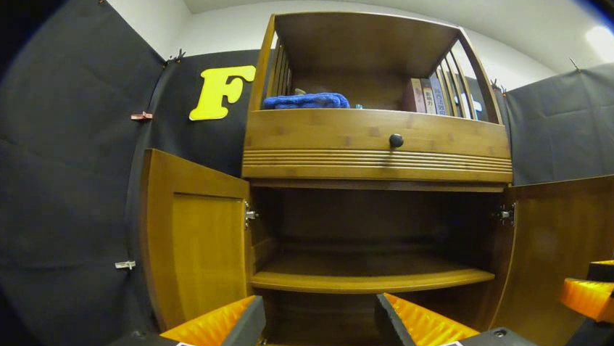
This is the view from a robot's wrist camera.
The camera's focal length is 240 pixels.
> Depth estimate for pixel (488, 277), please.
31.9 cm
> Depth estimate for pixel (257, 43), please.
106.0 cm
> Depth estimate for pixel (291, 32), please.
63.8 cm
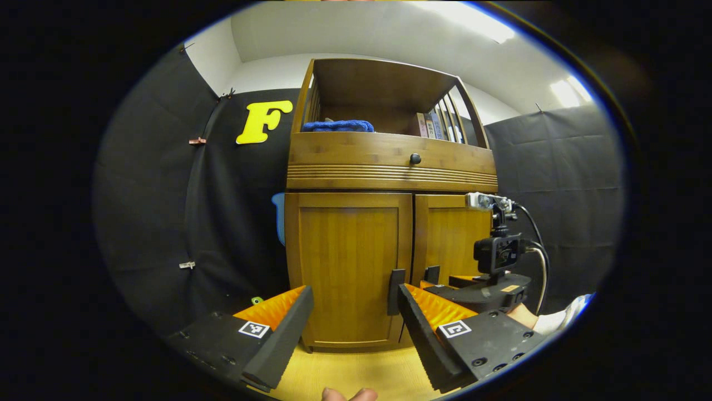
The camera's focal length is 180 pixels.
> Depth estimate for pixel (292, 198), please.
35.9 cm
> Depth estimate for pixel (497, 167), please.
101.8 cm
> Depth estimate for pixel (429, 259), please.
38.7 cm
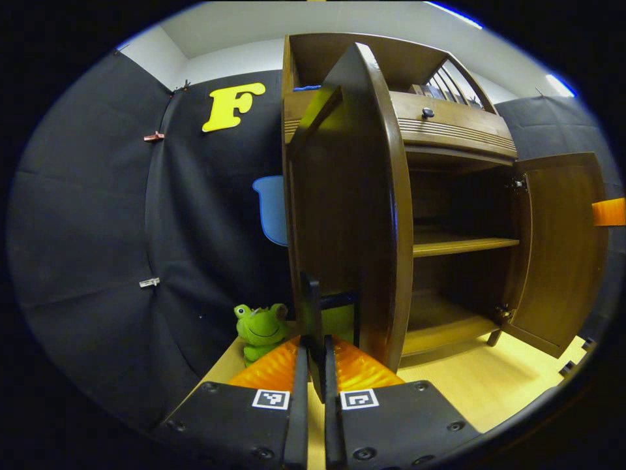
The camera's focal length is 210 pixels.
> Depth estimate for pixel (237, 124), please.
73.5 cm
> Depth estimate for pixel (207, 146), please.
73.3 cm
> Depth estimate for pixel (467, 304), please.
53.5 cm
